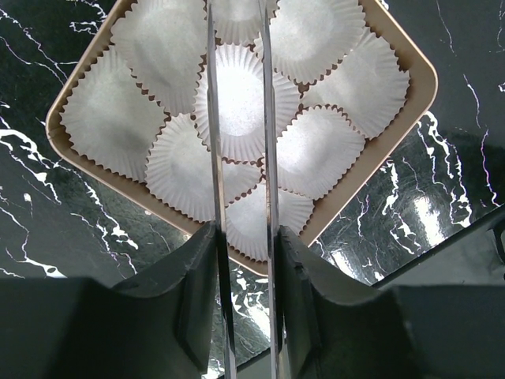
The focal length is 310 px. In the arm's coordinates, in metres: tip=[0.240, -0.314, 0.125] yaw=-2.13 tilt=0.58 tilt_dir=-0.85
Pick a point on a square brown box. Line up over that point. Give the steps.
Square brown box: pixel (421, 92)
Where the gripper would land: (229, 183)
Gap right in the image ≈ 0.129 m
Gap up in the image ≈ 0.068 m
Image right, in the arm's axes = (cos(yaw), sin(yaw)) = (cos(-2.13), sin(-2.13)) = (-0.531, -0.848)
Image up, in the arm's axes = (-sin(yaw), cos(yaw)) = (0.848, -0.531)
Move = gap right × image right + gap up × image up = 0.129 × (-0.531, -0.848) + 0.068 × (0.848, -0.531) = (-0.011, -0.146) m
Target = tip + move = (0.240, -0.314) + (-0.011, -0.146) = (0.229, -0.460) m
Distance to move = √((-0.011)² + (-0.146)²) = 0.146 m
Already lined up (within 0.02 m)? 0.146 ≥ 0.02, so no
